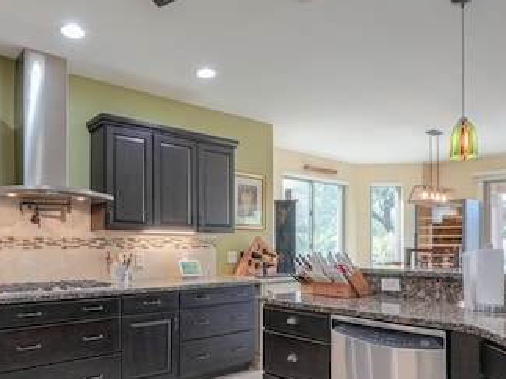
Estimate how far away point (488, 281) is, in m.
2.152
